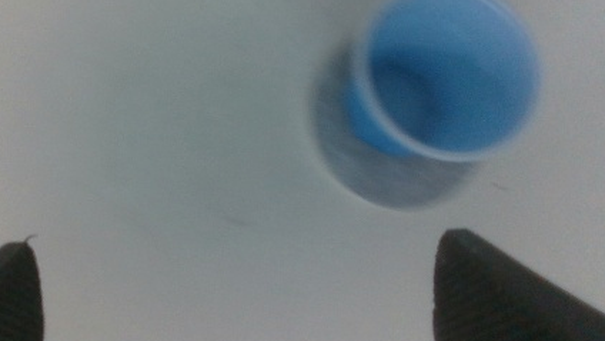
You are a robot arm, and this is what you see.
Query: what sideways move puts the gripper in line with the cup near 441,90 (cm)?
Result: 10.6 cm to the right
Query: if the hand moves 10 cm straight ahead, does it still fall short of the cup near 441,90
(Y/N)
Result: Y
